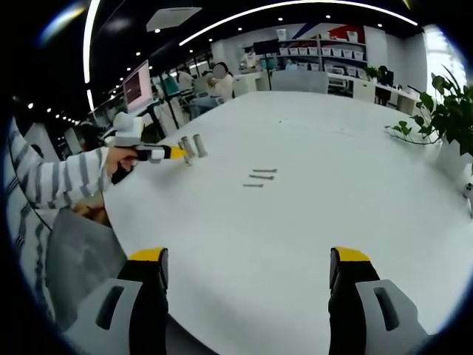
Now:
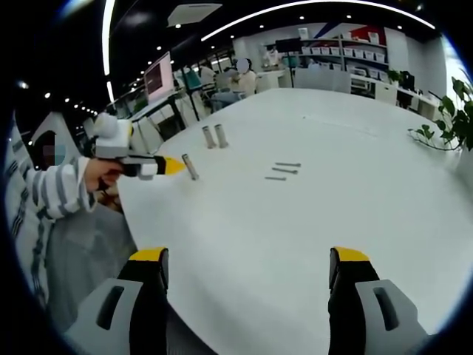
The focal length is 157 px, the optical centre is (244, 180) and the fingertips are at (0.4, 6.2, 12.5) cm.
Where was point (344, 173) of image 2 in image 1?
[322, 175]
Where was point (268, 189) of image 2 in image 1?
[247, 196]
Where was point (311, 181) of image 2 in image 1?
[289, 185]
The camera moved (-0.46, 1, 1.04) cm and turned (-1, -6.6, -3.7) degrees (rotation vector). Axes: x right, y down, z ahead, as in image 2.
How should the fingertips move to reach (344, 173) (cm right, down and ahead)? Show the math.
In image 1: (322, 175)
Lens distortion: too large to triangulate
Depth ≈ 25.4 cm
Right of the camera ≈ 19.1 cm
Down from the camera ≈ -1.4 cm
From the fingertips = (right, down, depth) - fingertips = (19.1, -1.4, 25.4) - (0.4, 6.2, 12.5) = (18.7, -7.6, 12.9) cm
Between the fingers? no
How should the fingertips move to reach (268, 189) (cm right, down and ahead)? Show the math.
In image 1: (247, 196)
Lens distortion: small
Corrected for the turn = (247, 196) rotated by (1, 6.6, 3.7) degrees = (264, 194)
Disparity in y = 194 - 189 = 5 px, too small to triangulate
Depth ≈ 27.0 cm
Right of the camera = (x - centre x) * depth / focal length = (268 - 244) * 27.0 / 157 = 4.1 cm
Down from the camera = (y - centre y) * depth / focal length = (189 - 180) * 27.0 / 157 = 1.5 cm
From the fingertips = (right, down, depth) - fingertips = (4.1, 1.5, 27.0) - (0.4, 6.2, 12.5) = (3.7, -4.7, 14.5) cm
Between the fingers? no
